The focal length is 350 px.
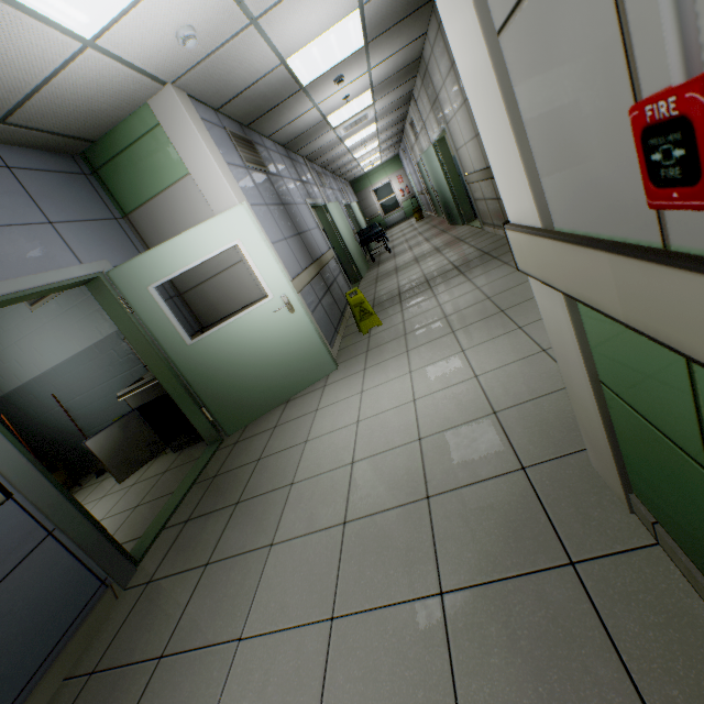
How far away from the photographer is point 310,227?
6.51 meters

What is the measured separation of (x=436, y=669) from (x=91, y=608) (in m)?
2.28

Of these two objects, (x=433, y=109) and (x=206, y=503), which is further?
(x=433, y=109)

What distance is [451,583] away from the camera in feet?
4.66

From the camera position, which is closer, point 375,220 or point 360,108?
point 360,108

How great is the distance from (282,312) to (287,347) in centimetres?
38

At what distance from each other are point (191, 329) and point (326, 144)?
22.3 feet

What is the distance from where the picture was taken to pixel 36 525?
2160 mm

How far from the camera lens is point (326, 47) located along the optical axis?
4246 mm

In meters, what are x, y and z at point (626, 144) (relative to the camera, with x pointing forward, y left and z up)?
(0.57, -0.45, 0.34)

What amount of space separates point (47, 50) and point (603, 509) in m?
4.14

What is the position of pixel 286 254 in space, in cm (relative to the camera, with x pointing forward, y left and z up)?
(459, 85, 127)

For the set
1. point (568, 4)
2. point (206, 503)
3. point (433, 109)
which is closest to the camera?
point (568, 4)

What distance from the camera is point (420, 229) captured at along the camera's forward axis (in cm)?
1297

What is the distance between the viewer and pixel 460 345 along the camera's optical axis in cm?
322

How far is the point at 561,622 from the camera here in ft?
3.77

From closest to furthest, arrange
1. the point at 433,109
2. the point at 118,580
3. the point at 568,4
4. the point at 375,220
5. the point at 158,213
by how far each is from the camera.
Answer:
the point at 568,4 < the point at 118,580 < the point at 158,213 < the point at 433,109 < the point at 375,220

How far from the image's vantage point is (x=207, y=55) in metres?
3.27

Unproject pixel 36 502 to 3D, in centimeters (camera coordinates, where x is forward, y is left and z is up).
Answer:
(219, 196, -93)

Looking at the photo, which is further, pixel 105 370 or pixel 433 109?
pixel 433 109

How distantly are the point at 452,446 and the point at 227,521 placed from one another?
1.71 meters

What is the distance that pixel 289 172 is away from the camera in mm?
6781

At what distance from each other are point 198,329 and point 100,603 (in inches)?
111
